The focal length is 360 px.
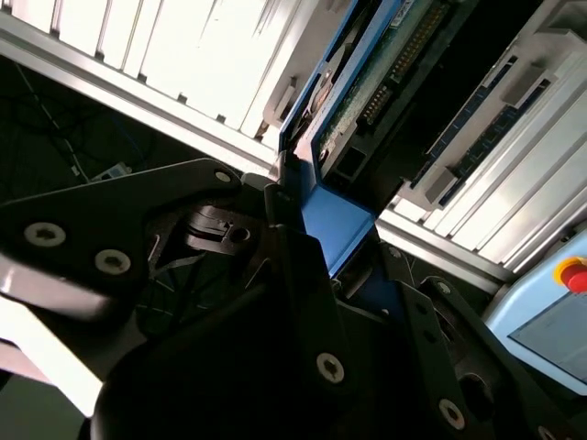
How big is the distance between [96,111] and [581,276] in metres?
1.300

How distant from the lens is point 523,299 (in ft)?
1.332

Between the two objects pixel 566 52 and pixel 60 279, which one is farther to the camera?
pixel 566 52

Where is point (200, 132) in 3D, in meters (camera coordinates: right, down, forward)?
(-0.091, -0.085, 0.358)

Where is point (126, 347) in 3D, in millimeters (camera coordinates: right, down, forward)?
(-30, 24, 66)

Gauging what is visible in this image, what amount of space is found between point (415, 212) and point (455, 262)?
9.1cm

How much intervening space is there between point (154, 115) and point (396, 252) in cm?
29.8

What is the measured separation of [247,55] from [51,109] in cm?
115.1

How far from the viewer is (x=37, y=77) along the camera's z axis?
3.690 feet

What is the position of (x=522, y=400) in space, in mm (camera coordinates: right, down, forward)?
(55, 43, 85)

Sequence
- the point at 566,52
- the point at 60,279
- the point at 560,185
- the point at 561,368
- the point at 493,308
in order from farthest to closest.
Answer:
the point at 561,368 → the point at 493,308 → the point at 560,185 → the point at 566,52 → the point at 60,279

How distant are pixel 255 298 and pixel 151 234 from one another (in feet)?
0.099

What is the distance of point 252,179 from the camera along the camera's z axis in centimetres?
12.5

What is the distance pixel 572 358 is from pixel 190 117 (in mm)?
541

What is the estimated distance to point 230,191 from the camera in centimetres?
10.7

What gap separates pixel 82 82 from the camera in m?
0.333

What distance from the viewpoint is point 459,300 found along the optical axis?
0.117 meters

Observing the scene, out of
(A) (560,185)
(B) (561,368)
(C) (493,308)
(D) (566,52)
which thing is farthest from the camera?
(B) (561,368)

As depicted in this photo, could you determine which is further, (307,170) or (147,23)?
(147,23)

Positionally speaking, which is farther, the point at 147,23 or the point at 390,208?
the point at 390,208

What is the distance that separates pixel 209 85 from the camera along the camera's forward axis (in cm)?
33.3

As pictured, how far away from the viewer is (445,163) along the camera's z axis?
1.166ft

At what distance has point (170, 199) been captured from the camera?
3.57 inches
